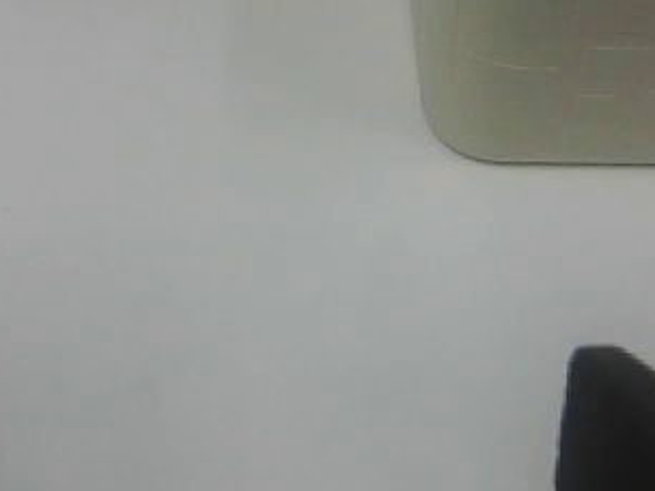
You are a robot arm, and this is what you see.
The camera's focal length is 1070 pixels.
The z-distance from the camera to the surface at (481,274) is 17 inches.
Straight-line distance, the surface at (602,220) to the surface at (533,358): 3 inches.
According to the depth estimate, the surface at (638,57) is 16 inches from the camera.
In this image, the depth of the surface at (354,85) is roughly 19 inches.
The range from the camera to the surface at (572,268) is 17 inches.
